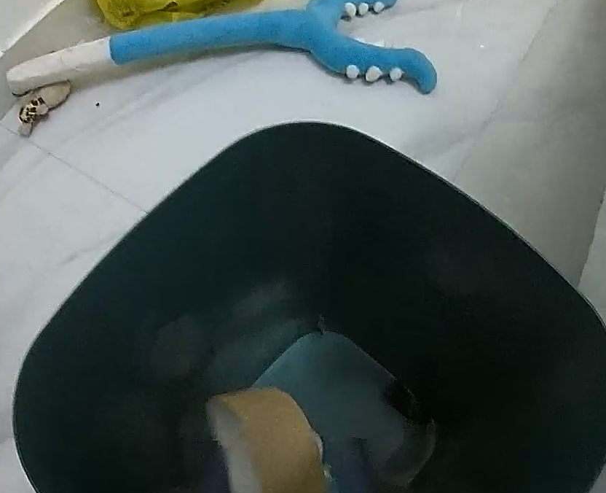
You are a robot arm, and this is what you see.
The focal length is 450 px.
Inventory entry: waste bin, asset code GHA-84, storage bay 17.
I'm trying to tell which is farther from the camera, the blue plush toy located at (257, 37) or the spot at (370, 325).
the blue plush toy located at (257, 37)
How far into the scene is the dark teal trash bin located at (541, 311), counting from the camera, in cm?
18.7 centimetres
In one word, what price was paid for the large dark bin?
Unknown
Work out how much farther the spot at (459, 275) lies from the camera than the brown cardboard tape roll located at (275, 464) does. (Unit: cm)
12.3 centimetres
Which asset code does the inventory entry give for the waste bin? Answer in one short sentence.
The asset code is GHA-84.
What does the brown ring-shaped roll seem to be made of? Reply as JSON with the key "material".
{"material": "cardboard"}
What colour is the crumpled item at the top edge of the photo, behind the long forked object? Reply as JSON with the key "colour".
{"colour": "yellow"}
